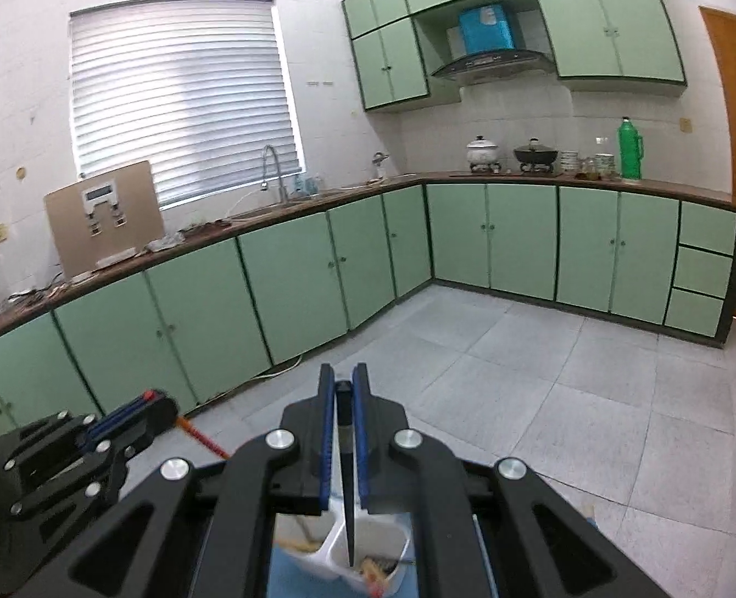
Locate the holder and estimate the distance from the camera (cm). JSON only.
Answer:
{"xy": [366, 548], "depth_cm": 30.5}

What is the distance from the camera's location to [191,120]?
5.130 feet

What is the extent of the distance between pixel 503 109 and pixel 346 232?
1.52 m

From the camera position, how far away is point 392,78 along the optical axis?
6.829 ft

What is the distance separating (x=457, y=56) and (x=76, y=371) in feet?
10.07

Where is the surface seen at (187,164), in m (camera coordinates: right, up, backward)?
(-1.025, 0.776, -1.625)

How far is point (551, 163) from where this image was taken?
5.727 feet

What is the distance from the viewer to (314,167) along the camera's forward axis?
2213 mm

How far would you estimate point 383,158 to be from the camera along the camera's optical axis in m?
2.50

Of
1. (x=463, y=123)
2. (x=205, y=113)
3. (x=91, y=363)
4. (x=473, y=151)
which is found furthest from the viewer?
(x=463, y=123)

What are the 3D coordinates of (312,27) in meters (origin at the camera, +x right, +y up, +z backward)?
(-0.370, 2.045, -1.902)

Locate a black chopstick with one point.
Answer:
(349, 504)

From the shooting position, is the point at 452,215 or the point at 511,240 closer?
the point at 511,240

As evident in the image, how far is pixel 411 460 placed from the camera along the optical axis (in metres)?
0.07

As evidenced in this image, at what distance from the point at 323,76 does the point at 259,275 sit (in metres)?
1.66

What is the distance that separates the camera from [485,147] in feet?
6.49

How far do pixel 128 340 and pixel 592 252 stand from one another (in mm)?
2300

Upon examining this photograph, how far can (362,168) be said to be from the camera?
250.1 centimetres

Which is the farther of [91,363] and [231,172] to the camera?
[231,172]
